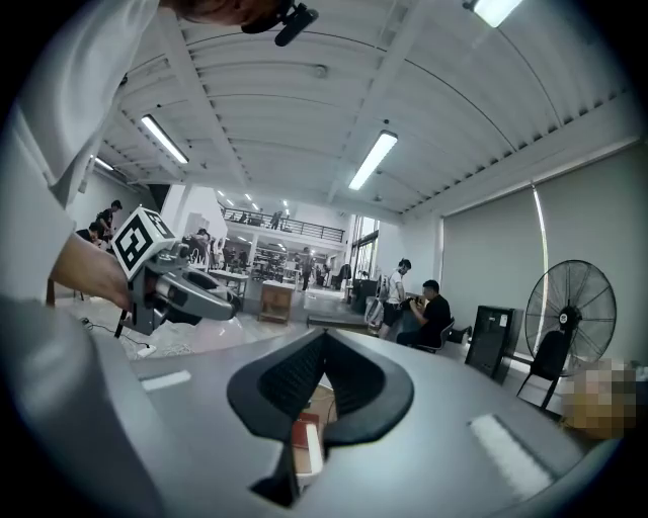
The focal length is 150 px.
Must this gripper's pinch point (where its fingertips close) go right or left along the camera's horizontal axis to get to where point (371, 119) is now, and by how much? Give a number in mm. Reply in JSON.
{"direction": "right", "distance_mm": 483}

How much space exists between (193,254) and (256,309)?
1.892m

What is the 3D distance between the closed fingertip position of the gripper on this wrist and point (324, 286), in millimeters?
5018

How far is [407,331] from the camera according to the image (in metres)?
2.204

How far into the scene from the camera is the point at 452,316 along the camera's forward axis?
2022mm

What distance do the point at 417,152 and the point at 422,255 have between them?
190.6 centimetres

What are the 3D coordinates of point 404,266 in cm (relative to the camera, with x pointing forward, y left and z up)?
(239.9, -128.2, -18.3)

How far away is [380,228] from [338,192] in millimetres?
2181

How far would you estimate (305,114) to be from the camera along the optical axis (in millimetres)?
1399

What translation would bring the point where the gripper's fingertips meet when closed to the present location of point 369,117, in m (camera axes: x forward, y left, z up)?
(1.166, -0.447, 1.509)

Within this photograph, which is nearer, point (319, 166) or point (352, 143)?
point (352, 143)

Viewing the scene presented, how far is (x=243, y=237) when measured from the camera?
16.490ft

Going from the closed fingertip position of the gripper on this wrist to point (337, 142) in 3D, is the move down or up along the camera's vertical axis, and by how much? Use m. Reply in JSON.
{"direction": "up", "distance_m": 1.569}

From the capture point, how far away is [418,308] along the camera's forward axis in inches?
79.40

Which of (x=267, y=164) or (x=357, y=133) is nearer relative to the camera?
(x=357, y=133)

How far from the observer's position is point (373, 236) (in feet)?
15.682

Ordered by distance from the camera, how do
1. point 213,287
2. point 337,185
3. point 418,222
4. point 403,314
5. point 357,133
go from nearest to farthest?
1. point 213,287
2. point 357,133
3. point 403,314
4. point 337,185
5. point 418,222

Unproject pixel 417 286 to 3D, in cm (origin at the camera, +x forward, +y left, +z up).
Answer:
(274.7, -177.7, -61.5)

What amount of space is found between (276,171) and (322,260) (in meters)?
3.106

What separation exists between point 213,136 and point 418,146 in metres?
2.838

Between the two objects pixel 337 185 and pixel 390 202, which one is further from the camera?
pixel 390 202

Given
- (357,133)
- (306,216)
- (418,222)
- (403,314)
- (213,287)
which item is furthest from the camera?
(306,216)

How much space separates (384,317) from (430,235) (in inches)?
69.75

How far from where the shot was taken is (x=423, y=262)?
2.707 meters

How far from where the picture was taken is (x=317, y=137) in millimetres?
1745

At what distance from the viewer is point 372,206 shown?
3.435m

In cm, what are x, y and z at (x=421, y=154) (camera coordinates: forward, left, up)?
(163.4, -125.0, 134.5)
